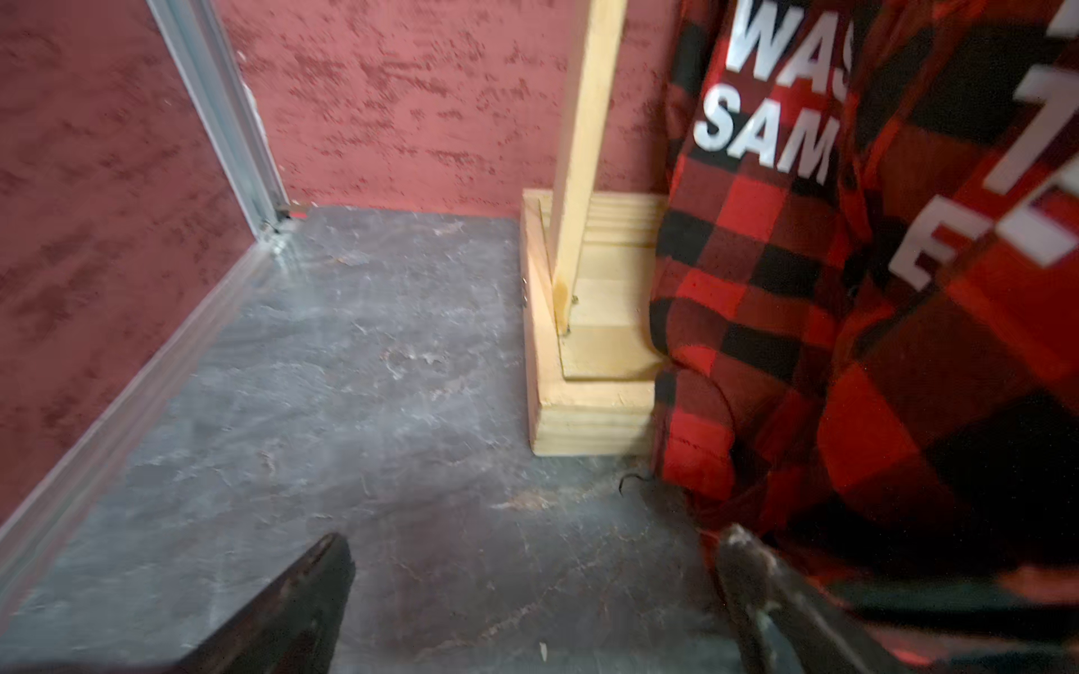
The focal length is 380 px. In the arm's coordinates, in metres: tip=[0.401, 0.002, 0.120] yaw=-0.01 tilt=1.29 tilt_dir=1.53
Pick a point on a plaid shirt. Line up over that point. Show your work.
Plaid shirt: at (874, 347)
Where the gripper would land: (513, 645)
Error right in the image ≈ 0.133 m
Error up in the image ≈ 0.069 m
Image right, in the arm's axes = (cos(yaw), sin(yaw)) = (cos(-0.01), sin(-0.01)) = (1.000, -0.010)
Image up, in the arm's axes = (-sin(yaw), cos(yaw)) = (0.010, 1.000)
Move = error right × image right + error up × image up = 0.133 × (1.000, -0.010) + 0.069 × (0.010, 1.000) = (0.134, 0.068) m
Goal = tip + move = (0.401, 0.002) + (0.134, 0.068) = (0.535, 0.070) m
Length of the move = √(0.134² + 0.068²) = 0.150 m
Lined up to begin with (within 0.02 m)? 0.150 ≥ 0.02, so no
